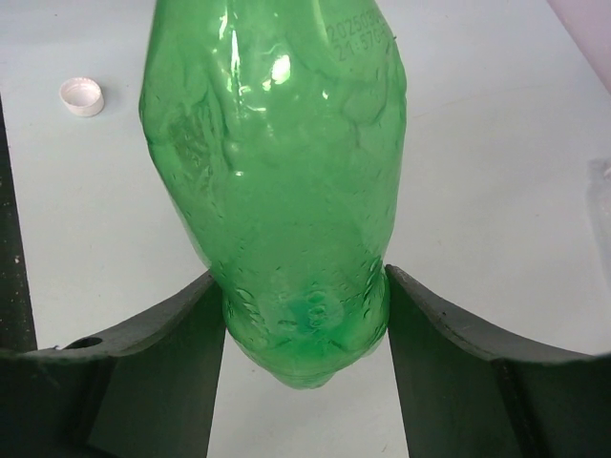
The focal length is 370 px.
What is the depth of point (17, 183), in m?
0.285
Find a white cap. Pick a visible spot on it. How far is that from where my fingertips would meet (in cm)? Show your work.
Where the fingertips would meet: pixel (306, 273), depth ≈ 14.9 cm
White cap: pixel (81, 95), depth ≈ 31.5 cm
Ahead = object depth - fingertip depth = 31.5 - 14.9 = 16.6 cm
Right of the fingertips ≈ -19.4 cm
Down from the fingertips ≈ -13.3 cm
Total distance = sqrt(ahead^2 + right^2 + down^2) = sqrt(16.6^2 + (-19.4)^2 + (-13.3)^2) = 28.8 cm
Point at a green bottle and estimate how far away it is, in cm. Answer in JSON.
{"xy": [272, 100], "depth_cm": 7.2}
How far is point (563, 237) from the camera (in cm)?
39.8
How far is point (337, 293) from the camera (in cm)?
11.0
